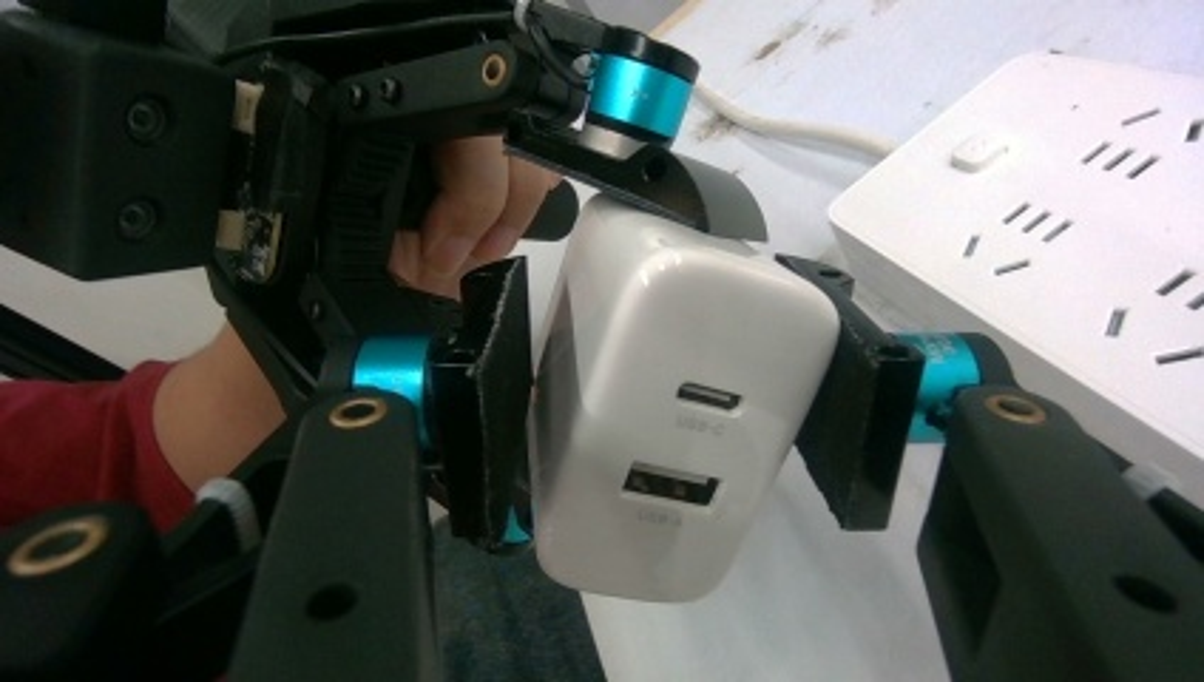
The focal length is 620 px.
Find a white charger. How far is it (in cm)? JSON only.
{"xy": [691, 333], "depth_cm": 8.6}
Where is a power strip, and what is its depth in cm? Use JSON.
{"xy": [1020, 223], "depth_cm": 16.5}
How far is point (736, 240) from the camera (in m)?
0.101
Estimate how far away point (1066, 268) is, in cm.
15.0
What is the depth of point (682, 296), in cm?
8.4
